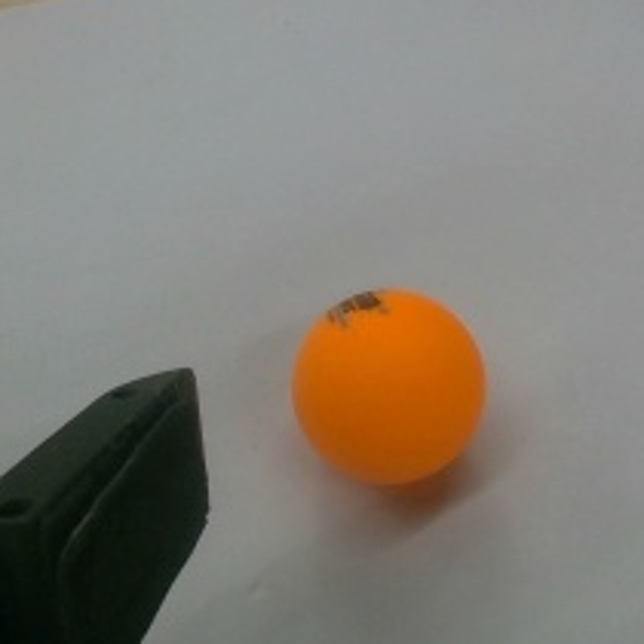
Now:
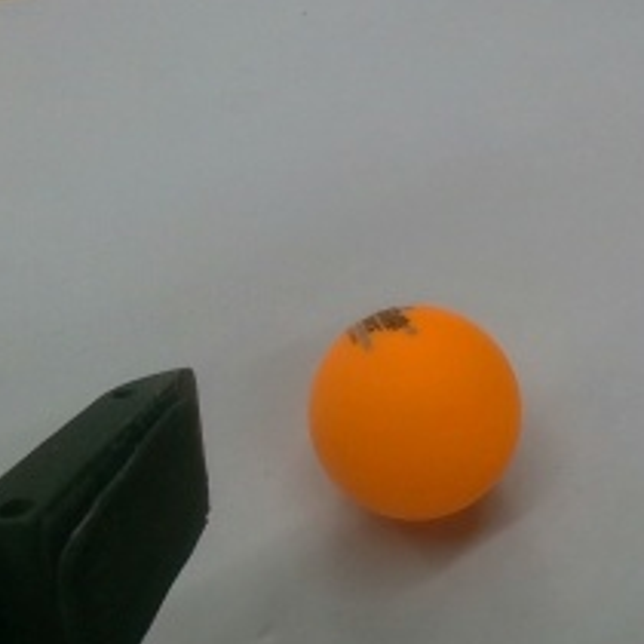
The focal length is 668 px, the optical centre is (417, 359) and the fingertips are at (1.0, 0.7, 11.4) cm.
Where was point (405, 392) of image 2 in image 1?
[378, 366]
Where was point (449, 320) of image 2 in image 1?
[418, 301]
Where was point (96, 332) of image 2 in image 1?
[95, 321]
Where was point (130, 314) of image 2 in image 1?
[127, 303]
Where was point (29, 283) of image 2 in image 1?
[29, 277]
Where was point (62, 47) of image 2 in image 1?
[57, 54]
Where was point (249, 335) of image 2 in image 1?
[238, 321]
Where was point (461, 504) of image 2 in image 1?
[432, 468]
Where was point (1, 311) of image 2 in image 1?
[4, 303]
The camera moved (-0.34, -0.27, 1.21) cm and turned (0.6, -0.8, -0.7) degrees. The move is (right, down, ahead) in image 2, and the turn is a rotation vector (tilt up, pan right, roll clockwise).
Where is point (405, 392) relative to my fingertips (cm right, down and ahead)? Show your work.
Match in image 1: (378, 366)
Lens distortion: small
Without the rotation = (378, 366) rotated by (-0.6, 0.8, 0.7) degrees = (387, 373)
Disparity in y = 373 - 392 = -19 px
Pixels from centre = 373 - 359 = 14 px
Depth = (focal length * move down - pixels from centre * move ahead) / disparity = (668 * (-0.27) - 14 * 1.21) / (-19) = (-180.36 - 16.94) / (-19) = -197.3 / (-19) = 10.4 cm
Right of the camera = (x - centre x) * depth / focal length = (405 - 417) * 10.4 / 668 = -0.2 cm
Down from the camera = (y - centre y) * depth / focal length = (392 - 359) * 10.4 / 668 = 0.5 cm
From the fingertips = (right, down, depth) - fingertips = (-0.2, 0.5, 10.4) - (1.0, 0.7, 11.4) = (-1.2, -0.2, -1.0) cm
Is that point where the fingertips would close? yes
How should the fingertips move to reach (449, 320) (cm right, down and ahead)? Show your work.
Match in image 1: (418, 301)
Lens distortion: small
Without the rotation = (418, 301) rotated by (-0.6, 0.8, 0.7) degrees = (428, 308)
Disparity in x = 428 - 449 = -21 px
Pixels from centre = 428 - 417 = 11 px
Depth = (focal length * move right - pixels from centre * move ahead) / disparity = (668 * (-0.34) - 11 * 1.21) / (-21) = (-227.12 - 13.31) / (-21) = -240.43 / (-21) = 11.4 cm
Right of the camera = (x - centre x) * depth / focal length = (449 - 417) * 11.4 / 668 = 0.5 cm
Down from the camera = (y - centre y) * depth / focal length = (320 - 359) * 11.4 / 668 = -0.7 cm
From the fingertips = (right, down, depth) - fingertips = (0.5, -0.7, 11.4) - (1.0, 0.7, 11.4) = (-0.5, -1.4, 0.0) cm
Is that point where the fingertips would close? maybe
